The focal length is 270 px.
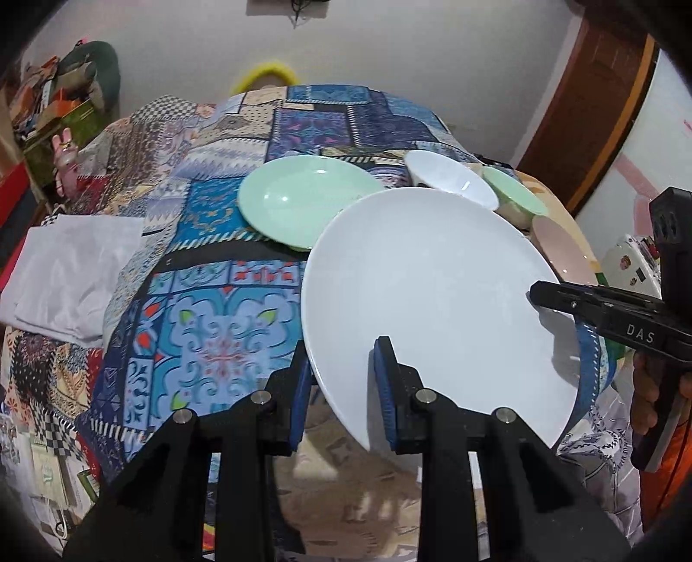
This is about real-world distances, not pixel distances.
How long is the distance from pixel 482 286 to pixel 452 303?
3.0cm

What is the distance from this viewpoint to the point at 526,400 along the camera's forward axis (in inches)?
4.82

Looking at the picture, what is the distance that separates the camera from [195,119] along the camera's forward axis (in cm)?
59.3

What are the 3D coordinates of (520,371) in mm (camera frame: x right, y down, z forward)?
(111, 59, 136)

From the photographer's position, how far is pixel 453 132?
161.1 centimetres

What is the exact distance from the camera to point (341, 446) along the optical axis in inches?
5.98

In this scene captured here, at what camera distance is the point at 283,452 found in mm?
64

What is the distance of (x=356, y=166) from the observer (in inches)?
13.52

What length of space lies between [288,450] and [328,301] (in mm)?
72

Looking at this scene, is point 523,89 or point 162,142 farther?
point 523,89

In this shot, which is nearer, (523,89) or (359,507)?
(359,507)

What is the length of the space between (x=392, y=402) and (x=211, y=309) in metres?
0.178

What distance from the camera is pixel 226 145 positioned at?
0.439 m

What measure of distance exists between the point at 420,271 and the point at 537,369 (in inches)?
4.22

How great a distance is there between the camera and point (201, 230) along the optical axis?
256 mm

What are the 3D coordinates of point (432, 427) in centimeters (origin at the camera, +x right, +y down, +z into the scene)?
(2.4, 4.1, 6.3)

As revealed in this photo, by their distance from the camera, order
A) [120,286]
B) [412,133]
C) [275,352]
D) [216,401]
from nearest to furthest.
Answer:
1. [216,401]
2. [275,352]
3. [120,286]
4. [412,133]
